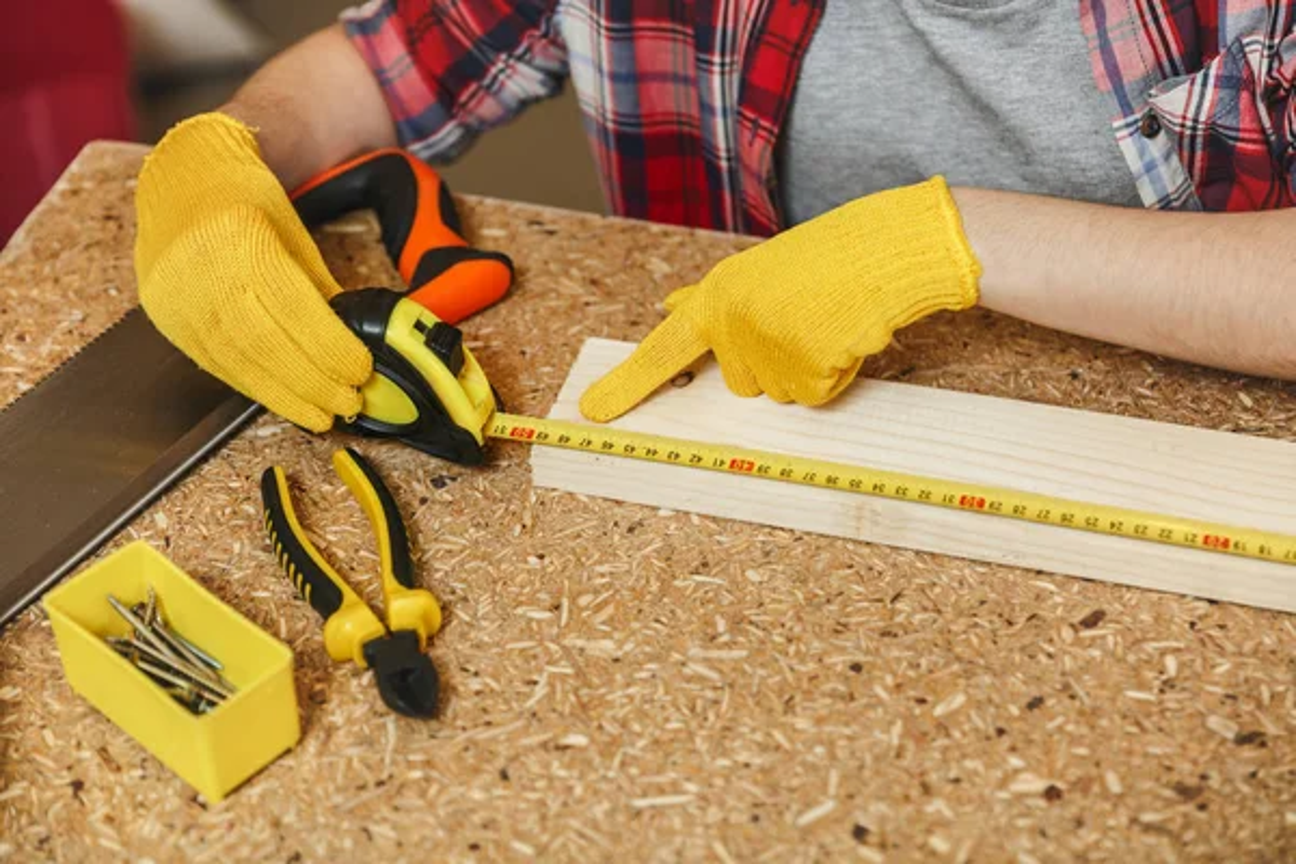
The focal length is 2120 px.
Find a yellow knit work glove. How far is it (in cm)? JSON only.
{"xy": [806, 303], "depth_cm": 98.1}
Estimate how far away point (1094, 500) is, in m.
0.948
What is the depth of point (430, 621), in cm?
90.3
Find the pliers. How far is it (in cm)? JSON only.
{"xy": [344, 601], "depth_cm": 90.1}
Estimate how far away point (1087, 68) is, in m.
1.069
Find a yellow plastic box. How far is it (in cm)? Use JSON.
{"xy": [147, 703], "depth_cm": 83.7}
